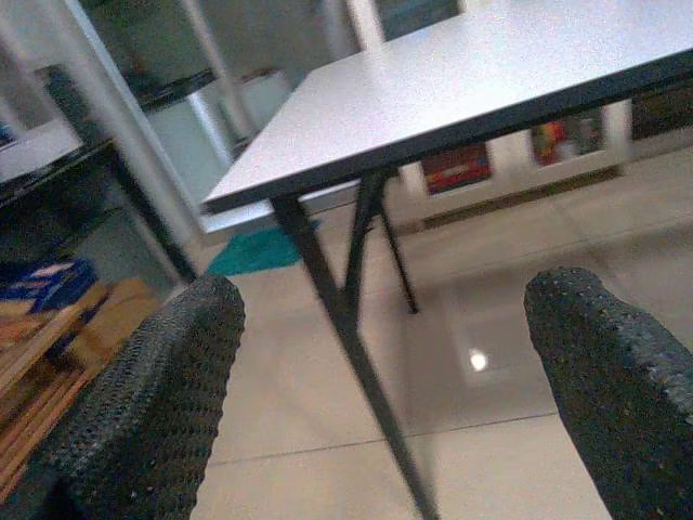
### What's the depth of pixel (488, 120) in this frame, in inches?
14.9 in, roughly.

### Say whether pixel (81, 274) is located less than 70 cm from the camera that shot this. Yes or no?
No

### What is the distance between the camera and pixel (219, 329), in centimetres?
The camera is 8.6 cm from pixel (219, 329).

